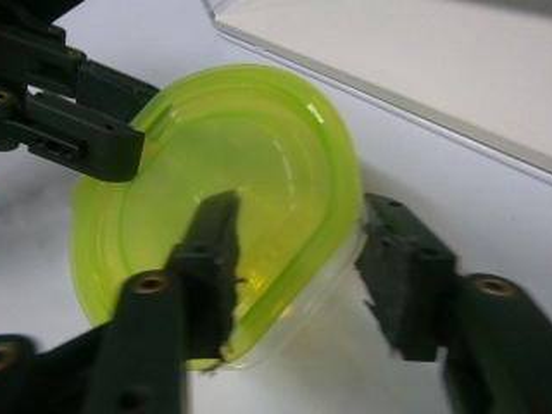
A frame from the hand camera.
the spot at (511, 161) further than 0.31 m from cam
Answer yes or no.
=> no
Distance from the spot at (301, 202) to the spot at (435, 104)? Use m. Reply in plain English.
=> The estimated distance from the spot at (301, 202) to the spot at (435, 104) is 0.111 m.
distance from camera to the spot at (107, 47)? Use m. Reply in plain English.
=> From the viewpoint of this photo, the spot at (107, 47) is 0.329 m away.
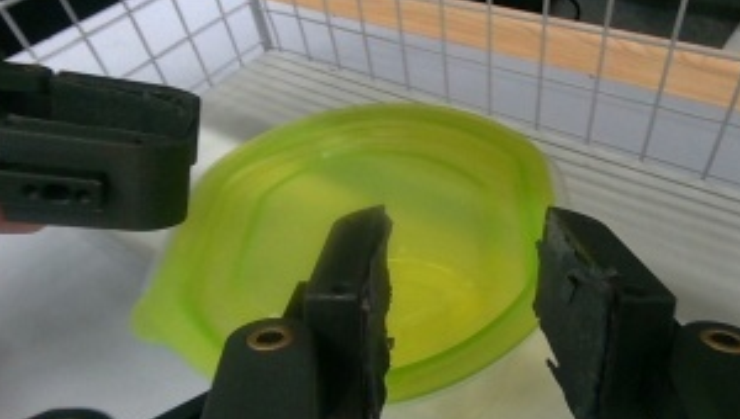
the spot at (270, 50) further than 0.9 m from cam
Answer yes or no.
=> no
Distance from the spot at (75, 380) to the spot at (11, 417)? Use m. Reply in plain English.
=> The estimated distance from the spot at (75, 380) to the spot at (11, 417) is 0.024 m.
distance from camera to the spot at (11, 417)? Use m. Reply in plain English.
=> From the viewpoint of this photo, the spot at (11, 417) is 0.208 m away.
